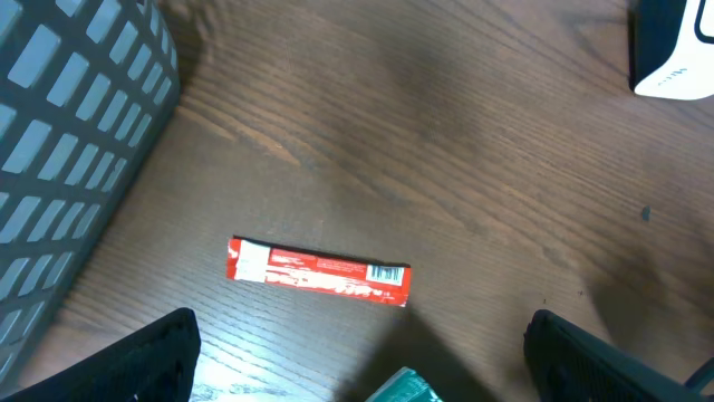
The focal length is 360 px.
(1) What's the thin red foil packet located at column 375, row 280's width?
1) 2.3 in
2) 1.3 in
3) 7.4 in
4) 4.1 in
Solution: 2
